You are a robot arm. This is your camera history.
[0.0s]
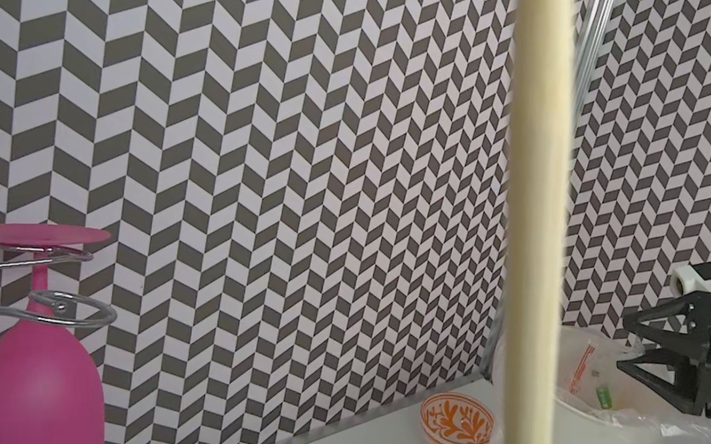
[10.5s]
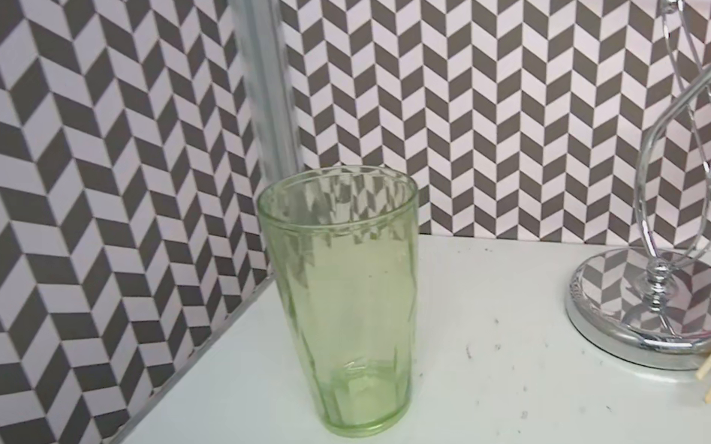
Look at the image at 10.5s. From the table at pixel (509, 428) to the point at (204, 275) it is 0.303 metres.
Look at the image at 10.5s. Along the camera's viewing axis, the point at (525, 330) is 0.396 metres out.
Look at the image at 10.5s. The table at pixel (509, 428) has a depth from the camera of 0.314 metres.
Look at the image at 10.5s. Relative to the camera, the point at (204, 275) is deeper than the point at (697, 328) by 0.168 metres.
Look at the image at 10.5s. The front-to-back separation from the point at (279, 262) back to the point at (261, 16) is 0.228 metres.
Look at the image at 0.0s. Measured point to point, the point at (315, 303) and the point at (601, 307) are 0.454 metres apart.
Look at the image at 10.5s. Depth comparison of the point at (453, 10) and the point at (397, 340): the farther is the point at (453, 10).
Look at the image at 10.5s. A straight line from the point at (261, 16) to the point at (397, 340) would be 0.347 metres long.
